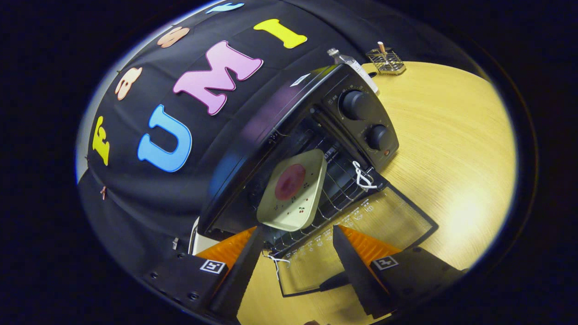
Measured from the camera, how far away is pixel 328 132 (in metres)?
0.15

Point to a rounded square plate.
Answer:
(293,190)

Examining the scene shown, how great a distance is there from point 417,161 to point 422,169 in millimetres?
19

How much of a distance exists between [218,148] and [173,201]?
1.503 feet

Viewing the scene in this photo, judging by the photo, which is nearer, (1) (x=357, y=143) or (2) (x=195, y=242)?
(1) (x=357, y=143)

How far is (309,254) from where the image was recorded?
231 millimetres

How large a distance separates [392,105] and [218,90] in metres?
0.64

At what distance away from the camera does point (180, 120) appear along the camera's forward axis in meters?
0.53

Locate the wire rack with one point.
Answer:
[339,192]

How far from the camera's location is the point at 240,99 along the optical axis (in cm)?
57.6

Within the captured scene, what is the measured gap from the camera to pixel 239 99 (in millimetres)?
577

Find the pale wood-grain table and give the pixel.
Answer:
(448, 148)

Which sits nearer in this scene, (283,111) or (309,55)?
(283,111)

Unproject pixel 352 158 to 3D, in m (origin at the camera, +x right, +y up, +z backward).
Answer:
(0.083, 0.006, -0.185)

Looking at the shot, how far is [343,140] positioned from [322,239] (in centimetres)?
20.2

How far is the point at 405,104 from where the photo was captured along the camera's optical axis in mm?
243

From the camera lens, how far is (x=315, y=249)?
23.1cm

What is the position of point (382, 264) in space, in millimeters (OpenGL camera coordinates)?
(53, -67, -54)

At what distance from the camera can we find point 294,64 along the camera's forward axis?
559mm

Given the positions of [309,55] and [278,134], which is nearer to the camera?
[278,134]
